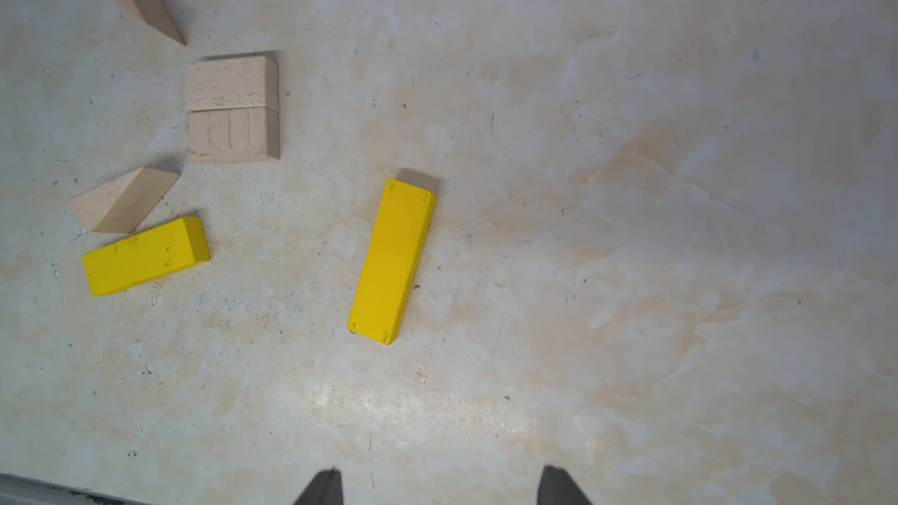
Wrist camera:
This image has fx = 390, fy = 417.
How wide is the yellow bar, so I know how far to open the claw?
Options: 2.1 cm | 0.9 cm | 1.4 cm | 3.1 cm
3.1 cm
What distance is the yellow bar from the camera at?
Options: 26.3 cm | 51.5 cm | 13.5 cm
26.3 cm
